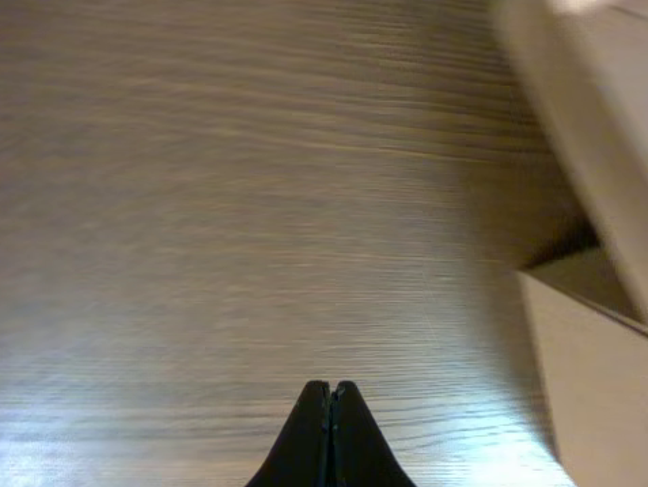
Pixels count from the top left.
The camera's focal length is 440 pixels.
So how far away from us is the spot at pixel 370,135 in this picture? 222 millimetres
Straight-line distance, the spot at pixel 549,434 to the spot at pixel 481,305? 97 millimetres
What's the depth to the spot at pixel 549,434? 261 millimetres
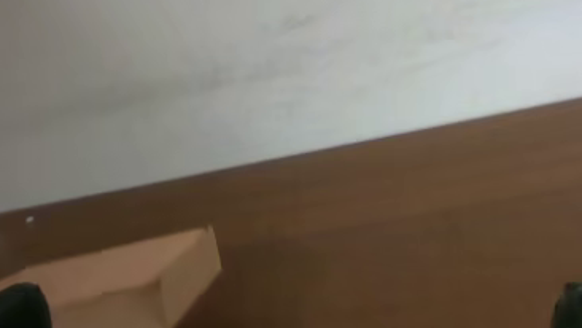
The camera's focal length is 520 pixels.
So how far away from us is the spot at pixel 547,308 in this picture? 398 millimetres
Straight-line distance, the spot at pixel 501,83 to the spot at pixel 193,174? 407 millimetres
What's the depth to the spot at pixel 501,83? 600 millimetres
